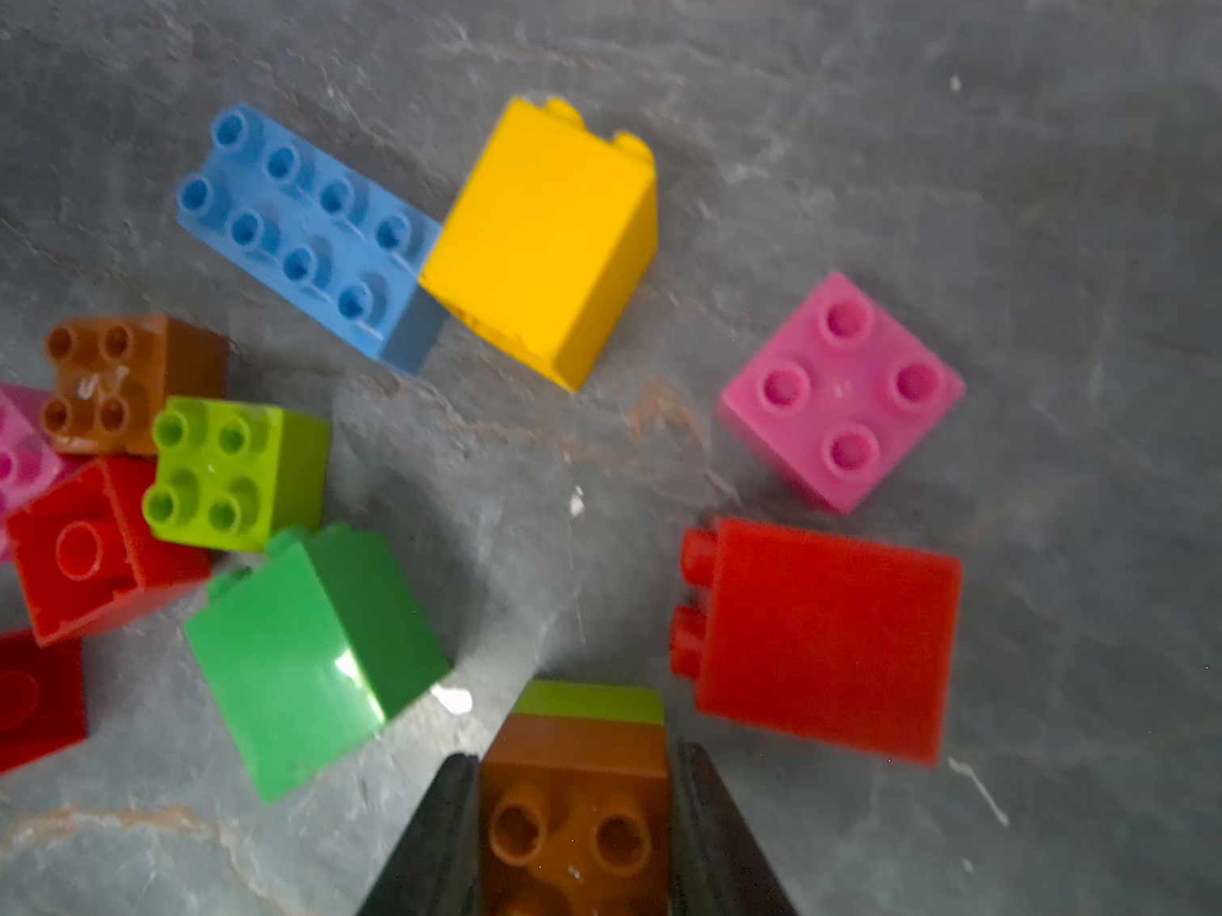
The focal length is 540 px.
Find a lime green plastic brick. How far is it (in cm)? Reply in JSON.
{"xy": [592, 702], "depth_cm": 11.6}
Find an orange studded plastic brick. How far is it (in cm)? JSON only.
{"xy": [570, 832], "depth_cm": 8.5}
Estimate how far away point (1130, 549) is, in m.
0.110
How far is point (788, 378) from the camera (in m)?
0.104
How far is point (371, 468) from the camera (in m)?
0.139
